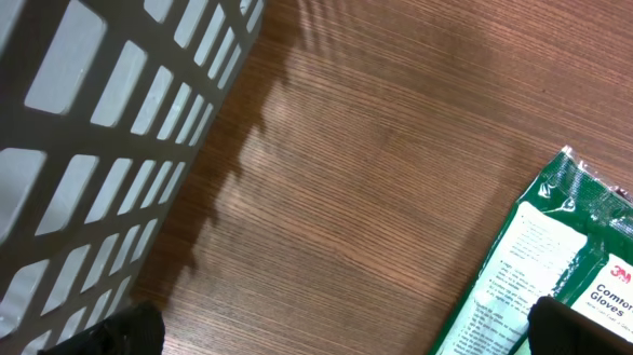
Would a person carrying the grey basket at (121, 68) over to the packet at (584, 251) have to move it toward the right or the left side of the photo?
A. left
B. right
B. right
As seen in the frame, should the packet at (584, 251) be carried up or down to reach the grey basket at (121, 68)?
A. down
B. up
B. up
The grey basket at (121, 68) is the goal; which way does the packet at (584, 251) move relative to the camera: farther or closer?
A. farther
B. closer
B. closer
